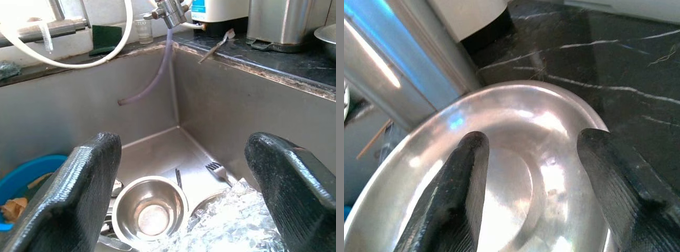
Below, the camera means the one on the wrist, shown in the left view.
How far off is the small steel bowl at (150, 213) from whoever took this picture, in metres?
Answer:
0.386m
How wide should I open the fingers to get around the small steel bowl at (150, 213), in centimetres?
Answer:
12.7cm
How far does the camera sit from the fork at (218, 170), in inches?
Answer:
17.0in
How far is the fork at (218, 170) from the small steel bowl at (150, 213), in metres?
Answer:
0.159m
